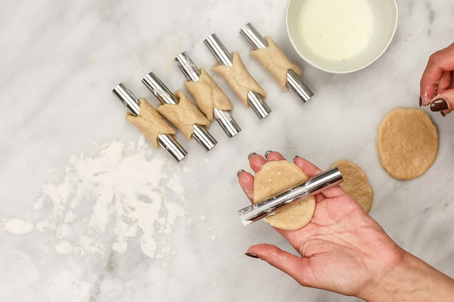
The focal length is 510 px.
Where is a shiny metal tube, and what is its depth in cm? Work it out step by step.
Pixel: (290, 196)
Edges: (240, 219), (340, 174)
Span in the image = √((340 - 240)² + (219 - 174)²) = 110 px
Physical span ≈ 12.8 cm
Depth = focal length × physical span / span in the image = 510 × 12.8 / 110 = 59.3 cm
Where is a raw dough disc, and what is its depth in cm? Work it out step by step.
Pixel: (406, 143)
Edges: (406, 179), (408, 109)
Span in the image = √((408 - 406)² + (179 - 109)²) = 70 px
Physical span ≈ 9.5 cm
Depth = focal length × physical span / span in the image = 510 × 9.5 / 70 = 69.2 cm
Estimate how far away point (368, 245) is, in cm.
57.1
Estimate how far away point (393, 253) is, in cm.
56.5
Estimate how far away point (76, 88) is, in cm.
68.9
